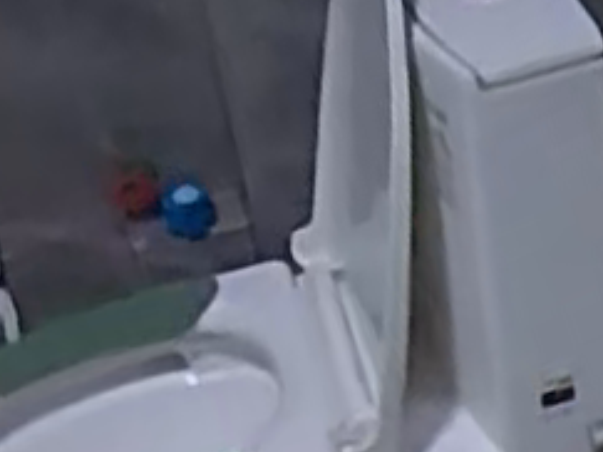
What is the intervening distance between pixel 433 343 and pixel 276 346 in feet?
0.776

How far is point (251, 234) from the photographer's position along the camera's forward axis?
205.7 cm

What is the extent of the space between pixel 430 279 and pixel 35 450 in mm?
472

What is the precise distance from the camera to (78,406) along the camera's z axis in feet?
5.678

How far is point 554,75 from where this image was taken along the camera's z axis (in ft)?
4.362

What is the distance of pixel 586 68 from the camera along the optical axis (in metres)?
1.348

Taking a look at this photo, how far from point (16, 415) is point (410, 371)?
1.328 ft

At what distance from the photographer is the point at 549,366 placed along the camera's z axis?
1.450 metres

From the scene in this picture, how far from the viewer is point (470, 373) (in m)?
1.520

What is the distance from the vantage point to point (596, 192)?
1.343 m

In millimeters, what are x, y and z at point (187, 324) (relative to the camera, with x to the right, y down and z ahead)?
(-114, 99, 1708)

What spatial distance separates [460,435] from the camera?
1515 millimetres

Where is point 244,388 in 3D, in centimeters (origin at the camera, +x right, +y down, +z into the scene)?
(-5.8, 16.7, 174.0)

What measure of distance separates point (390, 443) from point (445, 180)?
0.259 m

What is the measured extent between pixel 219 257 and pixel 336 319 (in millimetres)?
291

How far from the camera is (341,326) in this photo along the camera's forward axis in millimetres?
1714

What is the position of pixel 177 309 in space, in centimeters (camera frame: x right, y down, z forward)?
(-12.4, 8.4, 171.1)
